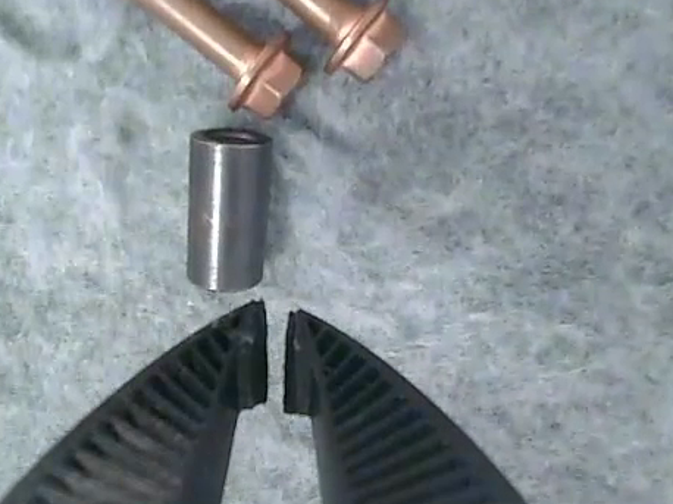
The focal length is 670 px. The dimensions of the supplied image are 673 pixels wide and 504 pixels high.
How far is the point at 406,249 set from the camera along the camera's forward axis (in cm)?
16.4

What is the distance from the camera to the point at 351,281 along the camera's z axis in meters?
0.167

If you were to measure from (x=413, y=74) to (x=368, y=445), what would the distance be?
8.7cm

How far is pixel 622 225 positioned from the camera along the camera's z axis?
0.161m

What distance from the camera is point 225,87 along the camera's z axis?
0.500ft

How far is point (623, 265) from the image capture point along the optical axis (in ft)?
0.540

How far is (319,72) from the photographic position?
5.95 inches

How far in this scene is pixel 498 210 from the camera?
6.31 inches

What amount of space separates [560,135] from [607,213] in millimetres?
22

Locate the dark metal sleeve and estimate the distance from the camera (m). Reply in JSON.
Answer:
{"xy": [231, 209], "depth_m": 0.146}

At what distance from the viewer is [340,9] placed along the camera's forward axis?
0.448 feet

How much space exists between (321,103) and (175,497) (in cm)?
9.6

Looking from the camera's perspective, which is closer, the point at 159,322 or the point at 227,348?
the point at 227,348

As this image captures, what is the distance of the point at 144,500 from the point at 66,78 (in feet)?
0.350

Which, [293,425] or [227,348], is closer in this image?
[227,348]

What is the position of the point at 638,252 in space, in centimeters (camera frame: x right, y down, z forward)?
(7.2, 0.0, 16.3)

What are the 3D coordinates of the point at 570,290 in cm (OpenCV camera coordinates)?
(5.7, 0.9, 16.7)
